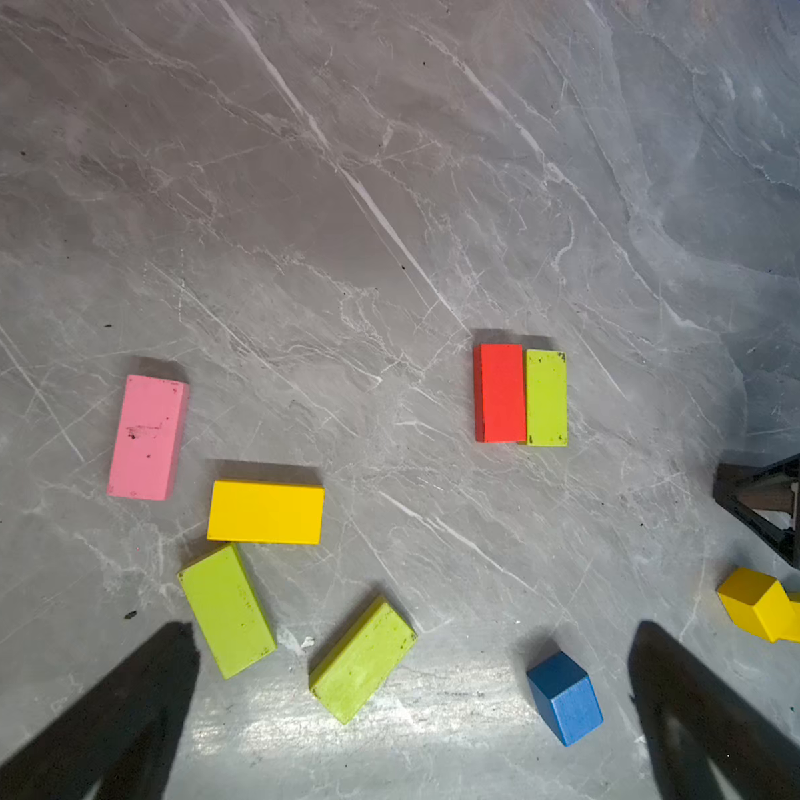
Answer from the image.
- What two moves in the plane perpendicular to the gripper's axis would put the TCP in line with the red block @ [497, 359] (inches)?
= right: 2.3, then down: 1.0
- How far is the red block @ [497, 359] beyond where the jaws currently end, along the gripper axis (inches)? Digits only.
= 8.2
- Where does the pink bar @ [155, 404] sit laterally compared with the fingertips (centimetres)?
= left: 13.5
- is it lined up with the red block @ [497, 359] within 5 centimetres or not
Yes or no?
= No.
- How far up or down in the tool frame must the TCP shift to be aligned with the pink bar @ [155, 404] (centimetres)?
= down: 2.6
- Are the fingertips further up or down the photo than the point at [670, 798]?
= Up.
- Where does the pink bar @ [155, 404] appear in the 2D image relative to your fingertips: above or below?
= Above.
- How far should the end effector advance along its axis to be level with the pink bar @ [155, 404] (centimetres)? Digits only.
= 15.4
